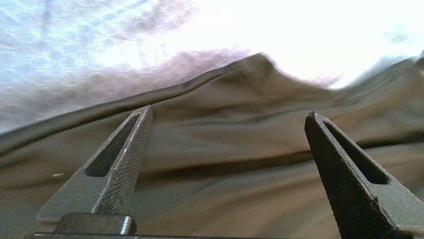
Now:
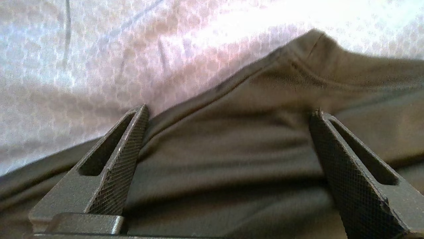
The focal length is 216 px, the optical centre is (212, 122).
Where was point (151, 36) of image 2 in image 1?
[131, 32]
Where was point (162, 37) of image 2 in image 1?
[141, 35]
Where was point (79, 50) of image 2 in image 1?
[57, 32]
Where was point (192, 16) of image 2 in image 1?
[169, 21]
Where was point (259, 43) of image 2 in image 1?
[221, 56]
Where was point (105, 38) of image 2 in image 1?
[85, 25]
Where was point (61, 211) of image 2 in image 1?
on the gripper
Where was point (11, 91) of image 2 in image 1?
out of view
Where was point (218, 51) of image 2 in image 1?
[188, 56]
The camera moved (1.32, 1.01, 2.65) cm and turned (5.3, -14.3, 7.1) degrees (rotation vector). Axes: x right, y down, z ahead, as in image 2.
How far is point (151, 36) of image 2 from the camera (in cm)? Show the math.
In image 1: (131, 32)
Lens distortion: small
Corrected for the turn = (131, 32) rotated by (-5.3, 14.3, -7.1) degrees = (182, 66)
Shift in x = 182 − 151 = 31 px
Pixels from centre = 182 − 212 = -30 px
Depth = (focal length × move right − pixels from centre × move ahead) / shift = (216 × 1.32 − (-30) × 2.65) / 31 = (285.12 − (-79.5)) / 31 = 364.62 / 31 = 11.8 cm
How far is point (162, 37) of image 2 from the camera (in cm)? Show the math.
In image 1: (141, 35)
Lens distortion: small
Corrected for the turn = (141, 35) rotated by (-5.3, 14.3, -7.1) degrees = (190, 67)
Shift in y = 67 − 37 = 30 px
Pixels from centre = 67 − 122 = -55 px
Depth = (focal length × move down − pixels from centre × move ahead) / shift = (216 × 1.01 − (-55) × 2.65) / 30 = (218.16 − (-145.75)) / 30 = 363.91 / 30 = 12.1 cm
